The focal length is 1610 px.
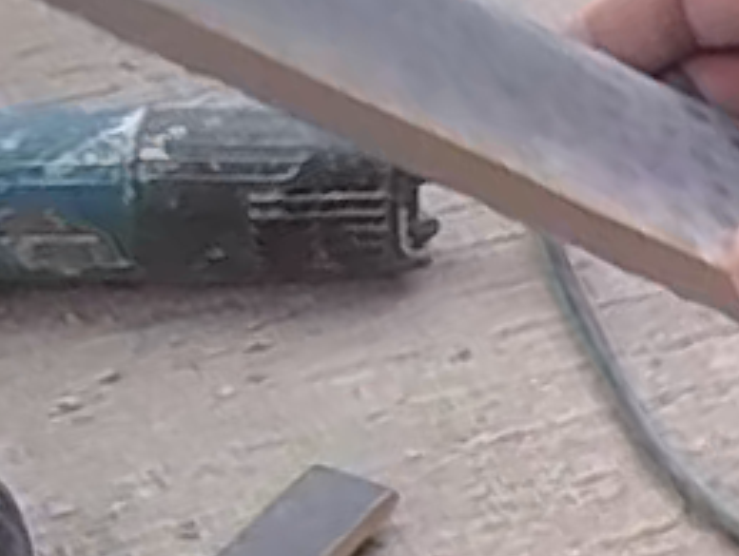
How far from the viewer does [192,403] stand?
0.54 meters

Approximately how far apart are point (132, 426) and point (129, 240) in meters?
0.07

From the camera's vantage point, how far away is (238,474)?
50.9 centimetres

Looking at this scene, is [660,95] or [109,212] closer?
[660,95]

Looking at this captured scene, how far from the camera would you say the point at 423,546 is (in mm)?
477

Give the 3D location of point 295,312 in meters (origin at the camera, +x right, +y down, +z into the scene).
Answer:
(-0.026, 0.012, 0.565)

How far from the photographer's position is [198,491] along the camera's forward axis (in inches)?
19.96

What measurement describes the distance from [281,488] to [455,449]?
0.06 m

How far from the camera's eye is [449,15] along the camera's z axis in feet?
0.94

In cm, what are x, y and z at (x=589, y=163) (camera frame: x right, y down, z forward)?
(3.6, -1.9, 26.2)

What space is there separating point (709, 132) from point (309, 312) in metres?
0.28

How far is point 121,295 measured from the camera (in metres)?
0.57

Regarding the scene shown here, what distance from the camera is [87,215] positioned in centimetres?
56.2

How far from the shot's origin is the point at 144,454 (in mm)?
522

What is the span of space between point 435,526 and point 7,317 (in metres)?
0.18

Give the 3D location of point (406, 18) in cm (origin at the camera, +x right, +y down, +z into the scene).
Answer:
(0.6, -4.5, 27.8)

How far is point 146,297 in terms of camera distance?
22.37 inches

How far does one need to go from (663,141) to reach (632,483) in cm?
22.3

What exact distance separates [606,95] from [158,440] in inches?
10.80
